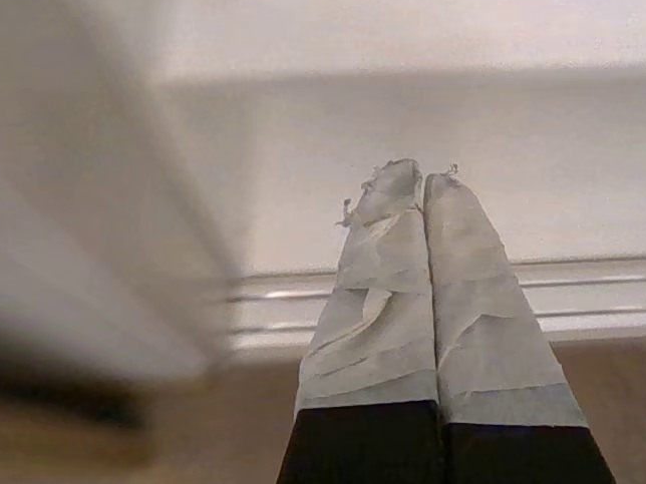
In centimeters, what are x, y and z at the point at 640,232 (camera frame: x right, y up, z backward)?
(41.9, 1.2, -84.5)

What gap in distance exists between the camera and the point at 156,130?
0.473m

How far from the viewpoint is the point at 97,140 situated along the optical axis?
40.2 cm

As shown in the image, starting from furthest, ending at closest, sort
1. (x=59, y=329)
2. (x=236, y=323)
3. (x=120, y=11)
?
(x=236, y=323), (x=59, y=329), (x=120, y=11)

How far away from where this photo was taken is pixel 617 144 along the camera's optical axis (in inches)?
34.87

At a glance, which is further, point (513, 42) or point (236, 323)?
point (236, 323)

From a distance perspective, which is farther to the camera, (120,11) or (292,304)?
(292,304)

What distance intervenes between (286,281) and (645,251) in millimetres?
468

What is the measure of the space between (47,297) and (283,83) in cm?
20.9

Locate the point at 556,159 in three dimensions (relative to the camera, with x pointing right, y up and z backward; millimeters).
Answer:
(319, 113, -879)

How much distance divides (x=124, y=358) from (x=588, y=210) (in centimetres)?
60.2

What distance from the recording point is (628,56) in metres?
0.419

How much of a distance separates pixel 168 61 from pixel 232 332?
0.454m

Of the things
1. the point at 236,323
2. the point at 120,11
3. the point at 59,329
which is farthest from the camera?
the point at 236,323

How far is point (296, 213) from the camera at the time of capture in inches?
33.59

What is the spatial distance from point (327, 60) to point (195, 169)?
0.205 m

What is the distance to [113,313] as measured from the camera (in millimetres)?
508

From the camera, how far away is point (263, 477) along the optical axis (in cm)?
80.5

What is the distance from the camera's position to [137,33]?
1.251 ft

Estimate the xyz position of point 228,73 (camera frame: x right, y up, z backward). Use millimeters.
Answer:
(-60, 108, -416)

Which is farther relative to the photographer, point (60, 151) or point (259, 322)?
point (259, 322)

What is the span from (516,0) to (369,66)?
115 millimetres

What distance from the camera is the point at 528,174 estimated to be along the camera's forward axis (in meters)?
0.871
